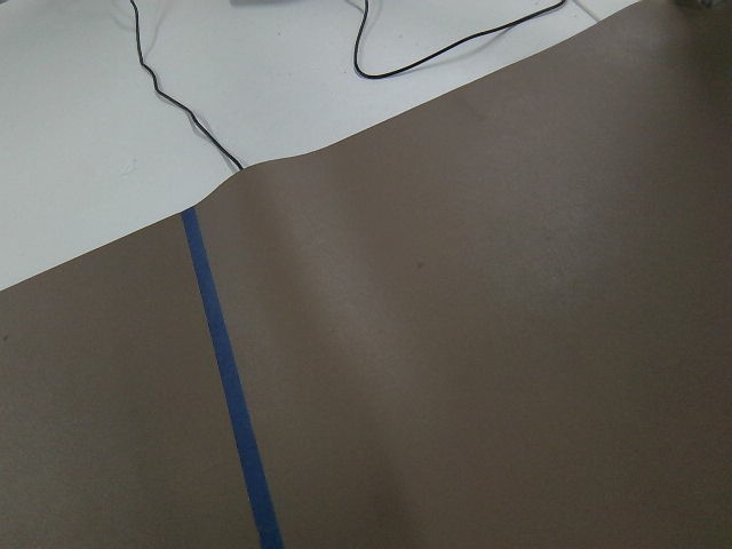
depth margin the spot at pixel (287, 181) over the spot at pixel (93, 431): 6.3 cm.
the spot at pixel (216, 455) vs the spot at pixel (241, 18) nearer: The spot at pixel (216, 455).
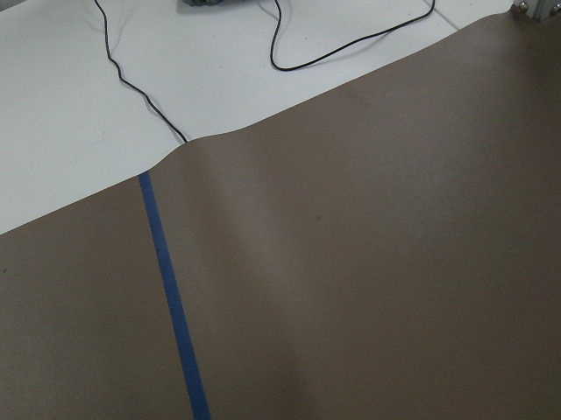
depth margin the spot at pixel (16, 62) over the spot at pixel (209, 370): 44.3 cm.
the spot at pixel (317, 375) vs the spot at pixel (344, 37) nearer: The spot at pixel (317, 375).
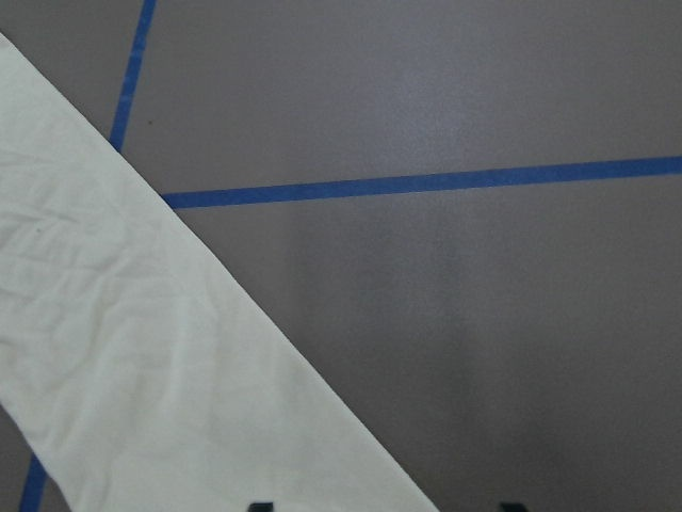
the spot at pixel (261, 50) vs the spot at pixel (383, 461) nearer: The spot at pixel (383, 461).
